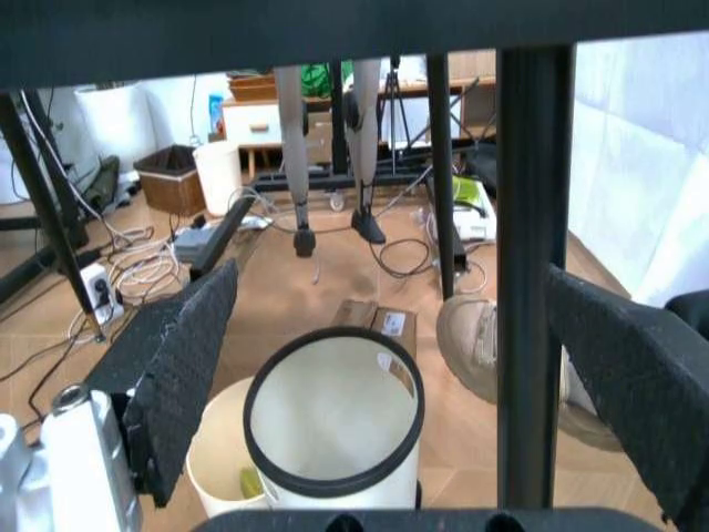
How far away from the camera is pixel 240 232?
1884 millimetres

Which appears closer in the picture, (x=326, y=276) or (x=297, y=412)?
(x=297, y=412)

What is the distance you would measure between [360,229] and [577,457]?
83.2 cm

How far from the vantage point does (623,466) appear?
0.82 m

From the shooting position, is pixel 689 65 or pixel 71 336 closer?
pixel 689 65

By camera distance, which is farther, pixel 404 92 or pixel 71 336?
pixel 404 92

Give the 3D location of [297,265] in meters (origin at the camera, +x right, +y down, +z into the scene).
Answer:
(-0.233, -0.003, 1.594)

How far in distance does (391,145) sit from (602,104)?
118.8cm

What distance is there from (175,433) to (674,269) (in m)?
1.05

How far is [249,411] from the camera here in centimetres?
44.6

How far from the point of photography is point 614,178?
119.6 cm

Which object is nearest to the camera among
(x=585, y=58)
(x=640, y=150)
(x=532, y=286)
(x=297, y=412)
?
(x=532, y=286)

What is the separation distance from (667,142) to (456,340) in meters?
0.91

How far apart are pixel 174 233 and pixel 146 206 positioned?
19.24 inches

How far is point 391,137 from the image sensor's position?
2174mm

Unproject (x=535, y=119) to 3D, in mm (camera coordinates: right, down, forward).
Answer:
(114, -67, 216)

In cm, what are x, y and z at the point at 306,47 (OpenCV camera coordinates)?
(-2.0, -7.6, 16.5)

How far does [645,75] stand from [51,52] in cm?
139.4

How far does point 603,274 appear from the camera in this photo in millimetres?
1246

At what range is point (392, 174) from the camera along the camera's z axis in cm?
194.6

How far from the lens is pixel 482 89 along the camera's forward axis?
2.13m

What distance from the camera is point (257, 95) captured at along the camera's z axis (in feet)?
7.31

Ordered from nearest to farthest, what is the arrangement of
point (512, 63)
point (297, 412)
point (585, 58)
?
1. point (512, 63)
2. point (297, 412)
3. point (585, 58)
